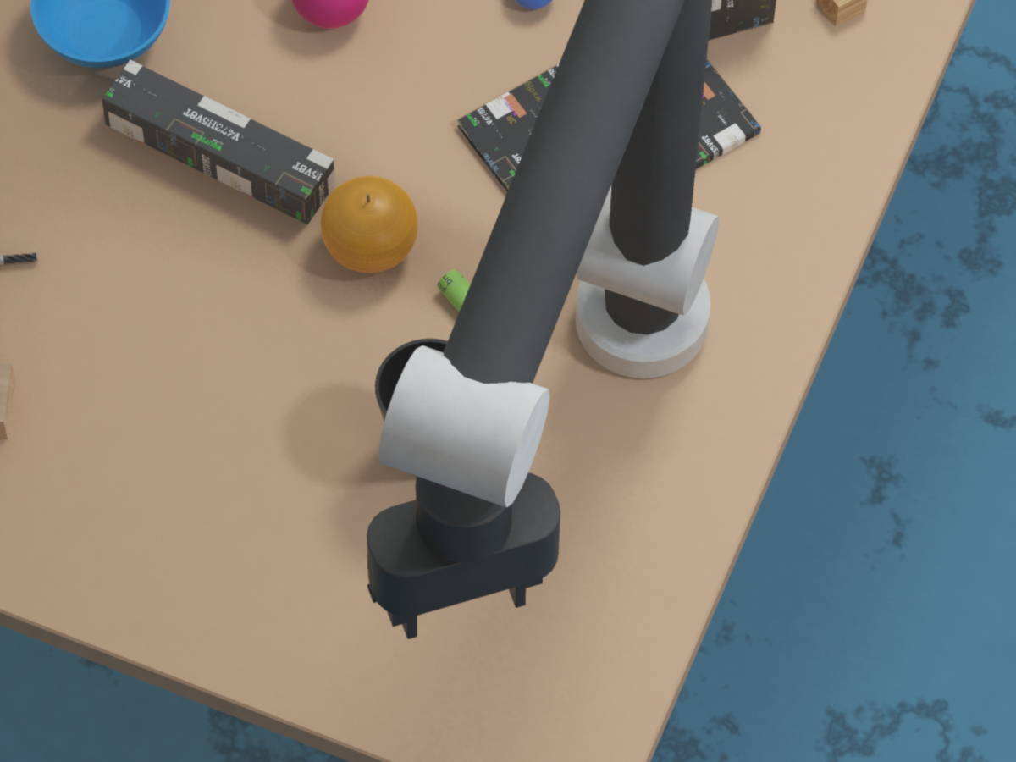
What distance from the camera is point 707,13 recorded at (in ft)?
8.733

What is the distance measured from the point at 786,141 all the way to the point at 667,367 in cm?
23.9

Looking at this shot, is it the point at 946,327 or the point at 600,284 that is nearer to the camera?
the point at 600,284

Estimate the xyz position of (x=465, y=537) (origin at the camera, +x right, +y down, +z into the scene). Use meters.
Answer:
(-0.028, 0.102, 2.557)

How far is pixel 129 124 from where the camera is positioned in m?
3.130

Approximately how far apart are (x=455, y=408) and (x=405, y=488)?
54.4cm

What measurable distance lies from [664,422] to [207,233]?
1.306ft

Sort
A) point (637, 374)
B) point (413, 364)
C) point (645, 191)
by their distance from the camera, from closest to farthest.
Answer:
point (413, 364) → point (645, 191) → point (637, 374)

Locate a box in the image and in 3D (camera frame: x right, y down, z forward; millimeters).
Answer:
[218, 141], at (-230, -190, 3101)

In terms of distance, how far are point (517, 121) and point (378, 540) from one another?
0.642 meters

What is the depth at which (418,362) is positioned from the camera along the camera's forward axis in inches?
97.72

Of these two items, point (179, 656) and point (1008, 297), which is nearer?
point (179, 656)

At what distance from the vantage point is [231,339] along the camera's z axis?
3.063 meters

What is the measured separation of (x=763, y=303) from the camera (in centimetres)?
308.2

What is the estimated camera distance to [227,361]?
3.053 m

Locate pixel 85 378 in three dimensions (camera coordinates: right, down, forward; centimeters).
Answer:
(-33.0, -0.2, 304.6)

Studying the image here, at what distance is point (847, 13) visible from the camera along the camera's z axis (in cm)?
319.7

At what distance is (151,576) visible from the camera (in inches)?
116.77
